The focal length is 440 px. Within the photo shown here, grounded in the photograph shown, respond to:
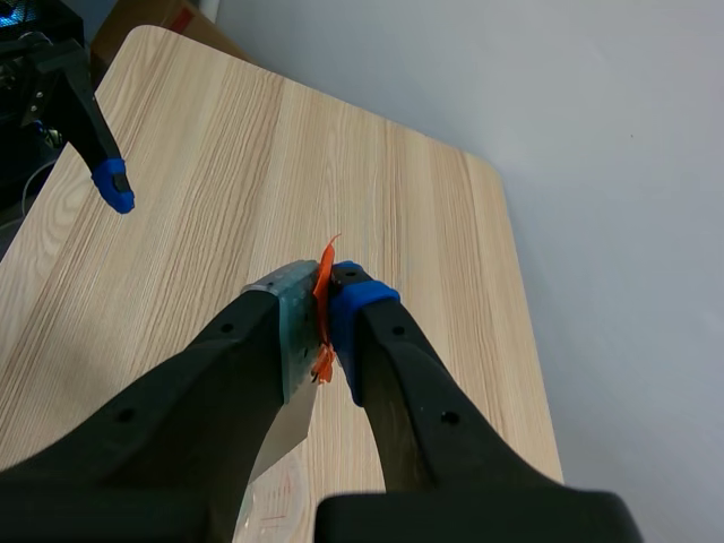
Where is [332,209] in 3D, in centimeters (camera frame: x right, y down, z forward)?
(-4.7, -7.5, 56.4)

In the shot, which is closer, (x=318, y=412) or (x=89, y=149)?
(x=89, y=149)

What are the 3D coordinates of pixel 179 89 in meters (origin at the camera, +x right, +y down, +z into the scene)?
(-0.238, -0.224, 0.549)

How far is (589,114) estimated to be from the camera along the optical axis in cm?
65.5

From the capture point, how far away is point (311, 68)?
0.878m

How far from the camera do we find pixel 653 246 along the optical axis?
2.307 ft

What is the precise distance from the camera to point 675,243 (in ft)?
2.237

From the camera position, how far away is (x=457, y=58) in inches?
28.04

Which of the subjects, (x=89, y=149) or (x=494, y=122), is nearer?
(x=89, y=149)

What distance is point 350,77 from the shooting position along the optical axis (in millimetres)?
839

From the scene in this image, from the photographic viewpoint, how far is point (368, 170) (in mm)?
631

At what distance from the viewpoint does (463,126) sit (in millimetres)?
770

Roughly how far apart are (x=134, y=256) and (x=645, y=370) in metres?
0.878

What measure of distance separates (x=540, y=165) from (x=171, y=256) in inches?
23.20

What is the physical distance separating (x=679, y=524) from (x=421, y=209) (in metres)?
0.986

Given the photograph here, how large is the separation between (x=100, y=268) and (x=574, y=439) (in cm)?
105.0

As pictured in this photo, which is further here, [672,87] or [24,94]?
[672,87]
